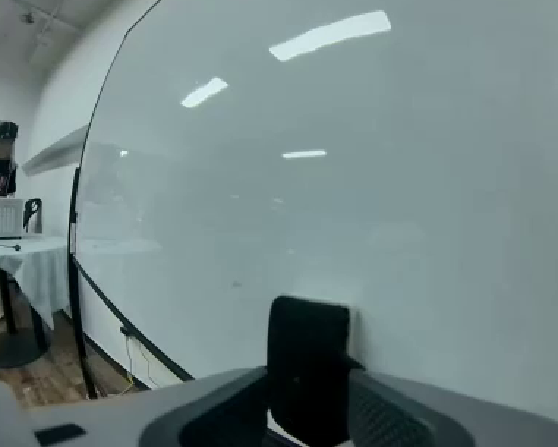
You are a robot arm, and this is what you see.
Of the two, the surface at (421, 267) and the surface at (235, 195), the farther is the surface at (235, 195).
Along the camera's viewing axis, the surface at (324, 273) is 15.4 cm out.
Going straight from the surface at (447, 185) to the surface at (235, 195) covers 17.2 cm.
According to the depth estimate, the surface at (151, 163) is 31.3 cm from the camera.
